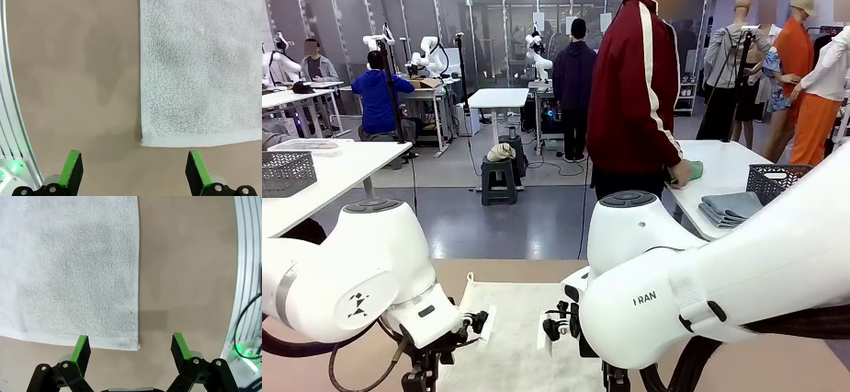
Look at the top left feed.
- please estimate depth for the surface at column 213, row 121
Measure in centimeters.
- 18.5 centimetres
- Tell me the distance between the surface at column 126, row 34 and the surface at column 135, row 87. Measure in centimeters.
- 4.8 centimetres
- Along the viewing direction, how far away is the surface at column 153, row 139? Measure in centimeters.
- 19.2 centimetres
- How far off is the surface at column 259, row 42 from whoever took this picture? Measure in centimeters.
- 15.4 centimetres
- Tell me how far into the scene the towel @ column 210, row 60 sits, measured from the camera. Measure in centimeters.
- 16.2 centimetres
- Can you tell how far the surface at column 135, row 87 is from the camera? Measure in centimeters.
- 17.2 centimetres
- Find the depth of the surface at column 21, row 94. Measure in centimeters.
- 17.2 centimetres
